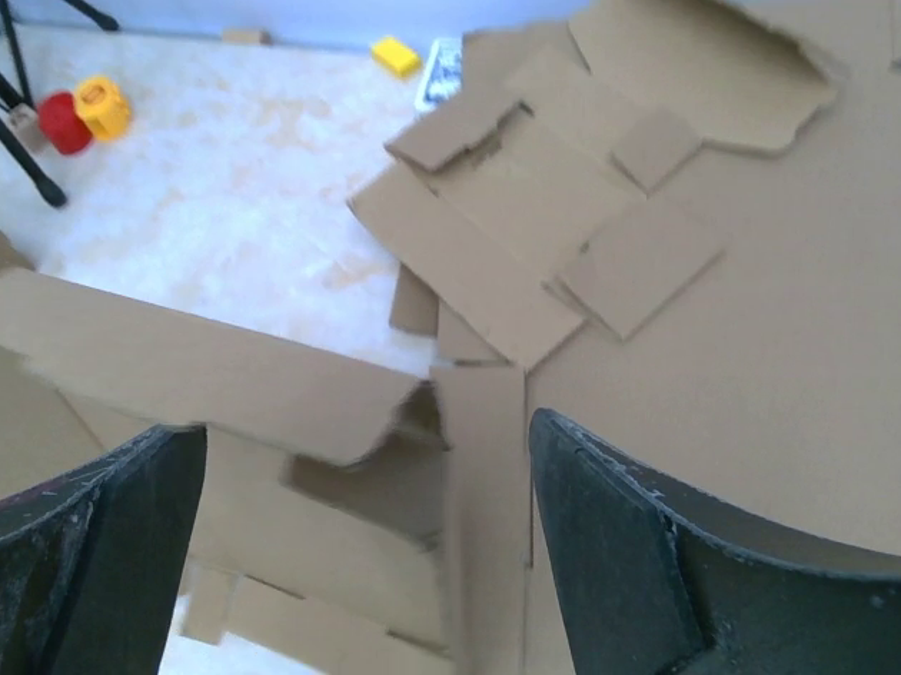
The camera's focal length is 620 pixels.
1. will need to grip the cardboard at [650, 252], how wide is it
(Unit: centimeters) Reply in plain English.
The breadth of the cardboard at [650, 252] is about 6.3 centimetres.
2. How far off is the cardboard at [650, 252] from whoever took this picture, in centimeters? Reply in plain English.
Seen from the camera, the cardboard at [650, 252] lies at a depth of 40.3 centimetres.
